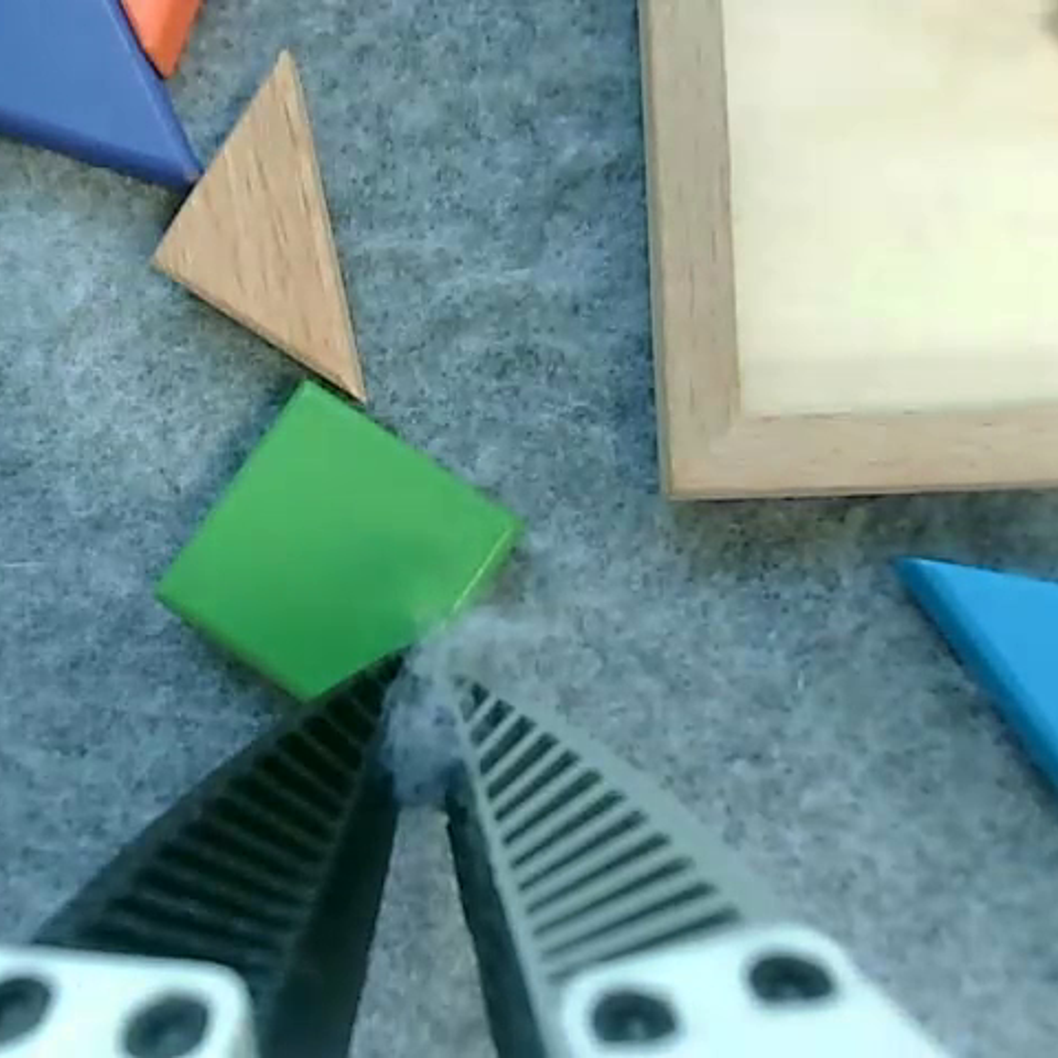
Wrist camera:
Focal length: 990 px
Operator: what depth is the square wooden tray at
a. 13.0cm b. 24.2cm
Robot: a. 13.0cm
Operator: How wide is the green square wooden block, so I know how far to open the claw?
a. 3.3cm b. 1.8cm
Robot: a. 3.3cm
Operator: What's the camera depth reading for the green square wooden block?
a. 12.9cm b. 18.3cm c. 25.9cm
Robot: a. 12.9cm
